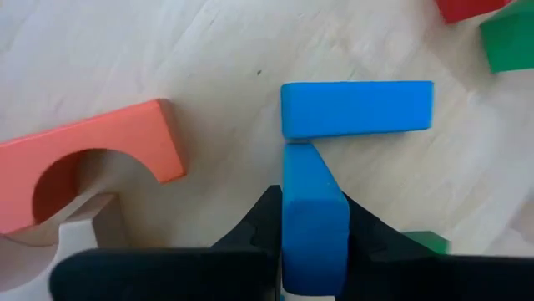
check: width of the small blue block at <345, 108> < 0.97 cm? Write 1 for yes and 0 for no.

0

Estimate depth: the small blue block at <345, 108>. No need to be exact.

Close to 12 cm.

